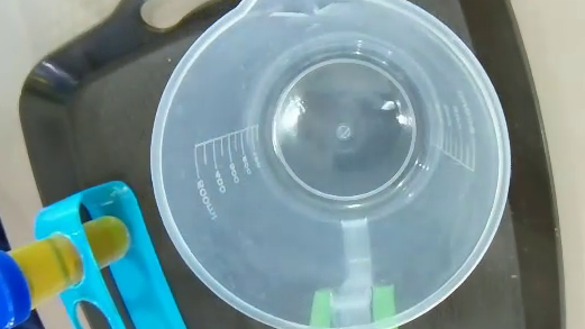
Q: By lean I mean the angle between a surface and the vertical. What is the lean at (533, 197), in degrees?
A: 25
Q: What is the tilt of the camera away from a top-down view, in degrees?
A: 12
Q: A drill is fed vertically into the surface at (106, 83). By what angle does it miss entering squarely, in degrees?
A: 1
